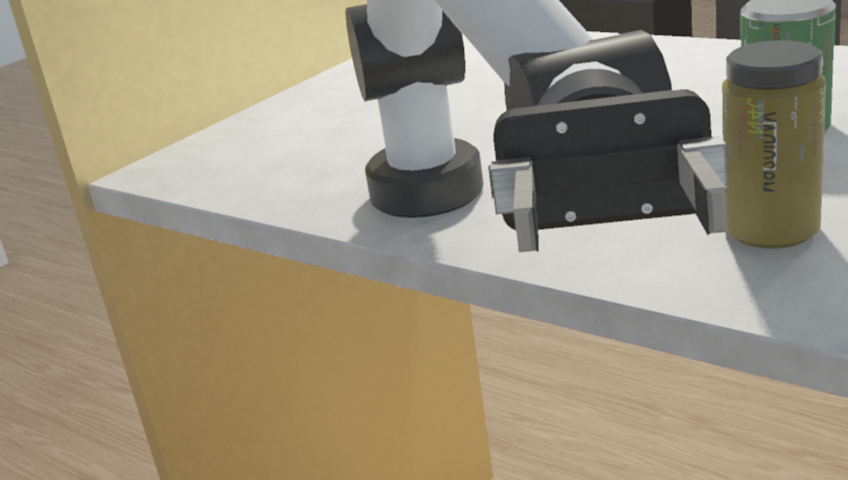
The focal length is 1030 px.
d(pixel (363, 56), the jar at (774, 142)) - 30.4 cm
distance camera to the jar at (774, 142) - 67.3 cm
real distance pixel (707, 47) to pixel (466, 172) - 43.5 cm
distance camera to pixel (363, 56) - 78.2 cm
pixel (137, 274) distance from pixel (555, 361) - 111.9 cm
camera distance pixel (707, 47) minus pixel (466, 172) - 29.8 cm
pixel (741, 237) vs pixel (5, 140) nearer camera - pixel (741, 237)
